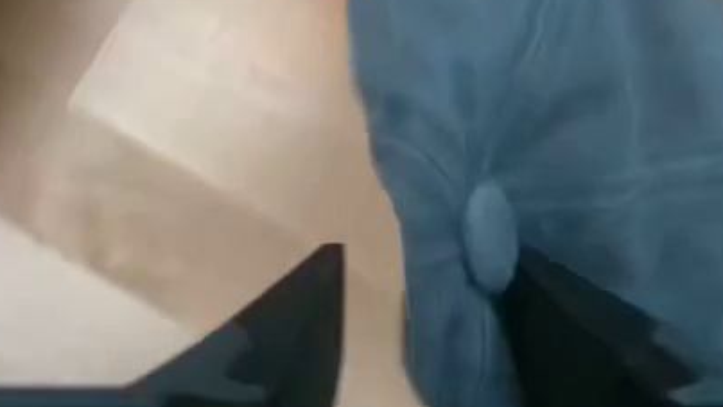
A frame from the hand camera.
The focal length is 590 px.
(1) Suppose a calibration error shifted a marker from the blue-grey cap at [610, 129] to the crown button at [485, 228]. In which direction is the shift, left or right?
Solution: left
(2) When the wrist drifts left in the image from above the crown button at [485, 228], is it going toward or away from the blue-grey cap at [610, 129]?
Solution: away from
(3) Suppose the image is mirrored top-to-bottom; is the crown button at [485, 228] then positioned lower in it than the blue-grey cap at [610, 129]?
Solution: no
